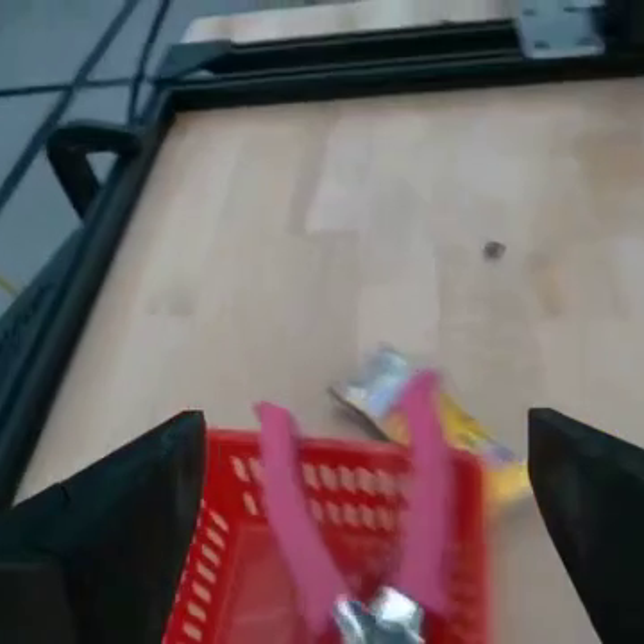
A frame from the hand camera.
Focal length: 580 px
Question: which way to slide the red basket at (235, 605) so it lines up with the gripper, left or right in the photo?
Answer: Right

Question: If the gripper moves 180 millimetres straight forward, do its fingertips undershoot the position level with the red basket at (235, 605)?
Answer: Nope

